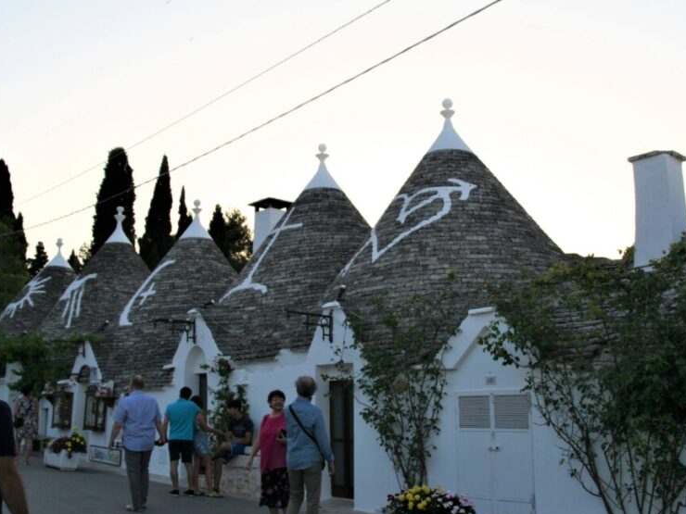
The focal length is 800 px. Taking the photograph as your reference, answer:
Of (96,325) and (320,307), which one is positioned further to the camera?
(96,325)

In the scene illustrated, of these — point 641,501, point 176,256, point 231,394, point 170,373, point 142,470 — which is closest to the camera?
point 641,501

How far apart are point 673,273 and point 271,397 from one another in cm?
474

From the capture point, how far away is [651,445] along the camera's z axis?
8.47 metres

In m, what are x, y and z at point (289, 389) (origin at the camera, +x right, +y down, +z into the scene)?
(-1.00, 2.50, 15.11)

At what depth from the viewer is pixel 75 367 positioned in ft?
80.4

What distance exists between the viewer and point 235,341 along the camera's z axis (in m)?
17.6

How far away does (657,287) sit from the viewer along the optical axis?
861 centimetres

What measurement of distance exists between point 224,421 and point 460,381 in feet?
20.8

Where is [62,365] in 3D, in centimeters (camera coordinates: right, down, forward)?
(-860, 334, 2515)

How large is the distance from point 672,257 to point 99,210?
150 feet

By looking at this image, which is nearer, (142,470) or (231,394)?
(142,470)

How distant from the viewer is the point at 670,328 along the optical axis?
8414mm

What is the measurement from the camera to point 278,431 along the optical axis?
915cm

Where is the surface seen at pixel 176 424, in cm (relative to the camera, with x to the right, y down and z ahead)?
(-267, 270, 1302)

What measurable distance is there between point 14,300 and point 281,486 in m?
27.6

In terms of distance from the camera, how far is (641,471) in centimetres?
837

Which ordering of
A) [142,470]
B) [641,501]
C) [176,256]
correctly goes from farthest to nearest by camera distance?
[176,256]
[142,470]
[641,501]

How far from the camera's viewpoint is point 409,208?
15878 millimetres

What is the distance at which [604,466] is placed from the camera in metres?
9.09

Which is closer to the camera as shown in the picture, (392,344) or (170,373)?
(392,344)

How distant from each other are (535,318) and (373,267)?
564cm

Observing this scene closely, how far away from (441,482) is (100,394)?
13.5m
